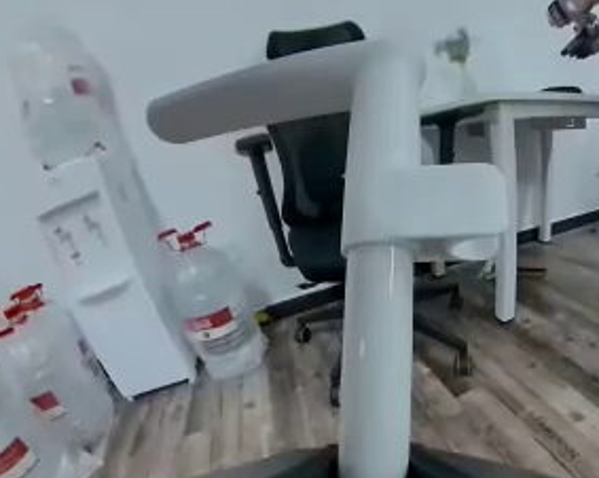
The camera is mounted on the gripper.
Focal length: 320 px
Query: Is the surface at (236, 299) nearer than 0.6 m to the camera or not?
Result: no
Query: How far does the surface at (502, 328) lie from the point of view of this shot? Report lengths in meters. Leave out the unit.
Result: 0.909
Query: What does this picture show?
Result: It shows a room with a wood-look floor, where a pale upright post with an arm at its top stands close to the camera, in front of a black office chair, a white table, a white water dispenser and large clear bottles with red handles.
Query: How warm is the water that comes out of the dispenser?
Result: The photo can't show the water's temperature, so I can't tell.
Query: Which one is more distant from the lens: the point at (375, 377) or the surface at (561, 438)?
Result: surface at (561, 438)
